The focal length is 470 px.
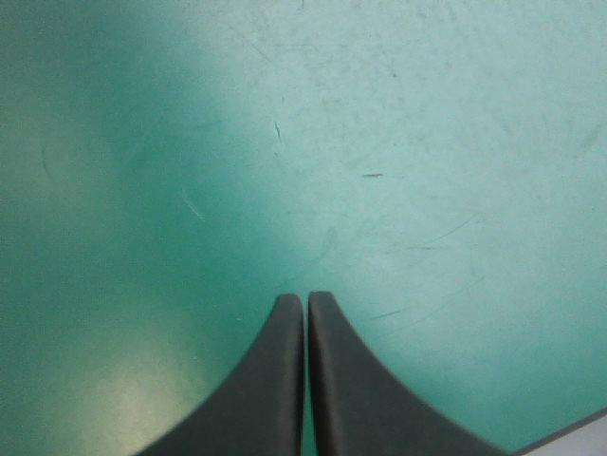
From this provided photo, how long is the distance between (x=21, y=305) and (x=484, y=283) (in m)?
0.227

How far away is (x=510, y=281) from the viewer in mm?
222

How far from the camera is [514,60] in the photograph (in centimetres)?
23.4

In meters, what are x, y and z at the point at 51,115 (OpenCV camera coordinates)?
(-0.131, -0.047, 0.250)

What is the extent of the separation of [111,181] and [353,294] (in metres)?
0.135

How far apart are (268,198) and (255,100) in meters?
0.052

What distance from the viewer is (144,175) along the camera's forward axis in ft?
0.793

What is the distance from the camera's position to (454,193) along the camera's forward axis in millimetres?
228

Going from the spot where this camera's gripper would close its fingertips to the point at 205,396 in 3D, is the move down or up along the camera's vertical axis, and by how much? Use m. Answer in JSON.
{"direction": "down", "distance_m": 0.060}

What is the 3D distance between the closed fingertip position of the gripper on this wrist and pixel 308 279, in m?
0.111

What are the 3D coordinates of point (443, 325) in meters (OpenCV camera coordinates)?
(0.068, 0.057, 0.222)

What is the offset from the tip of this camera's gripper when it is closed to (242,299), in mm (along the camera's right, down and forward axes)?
(-30, 15, 111)

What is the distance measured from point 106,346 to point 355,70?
18.5 centimetres

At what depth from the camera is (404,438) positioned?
0.061 m

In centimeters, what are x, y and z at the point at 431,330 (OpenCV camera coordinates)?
(6.2, 5.9, 22.1)

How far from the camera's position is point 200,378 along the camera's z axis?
22.6 centimetres

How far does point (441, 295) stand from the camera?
22.4 cm

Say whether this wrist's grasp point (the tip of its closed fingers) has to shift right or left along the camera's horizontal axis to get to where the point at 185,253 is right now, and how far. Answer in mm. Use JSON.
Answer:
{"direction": "left", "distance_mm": 59}

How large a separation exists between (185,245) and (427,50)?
0.513 ft

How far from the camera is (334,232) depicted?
233 millimetres

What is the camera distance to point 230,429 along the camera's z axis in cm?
6.4

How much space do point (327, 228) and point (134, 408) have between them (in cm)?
12.7
